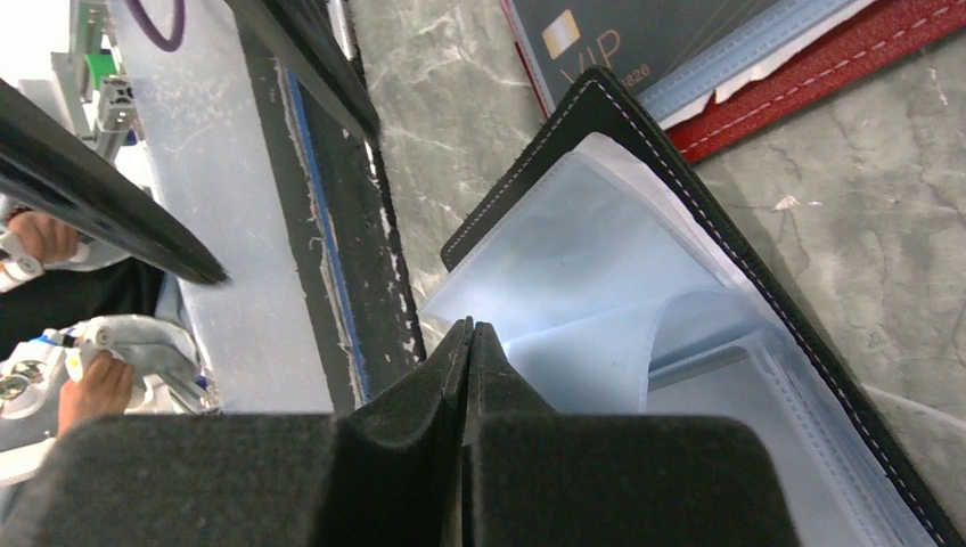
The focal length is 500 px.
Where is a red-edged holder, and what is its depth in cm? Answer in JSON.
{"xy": [820, 86], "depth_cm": 9.7}
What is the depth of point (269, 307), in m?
0.385
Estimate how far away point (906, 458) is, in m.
0.106
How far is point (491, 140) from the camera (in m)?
0.174
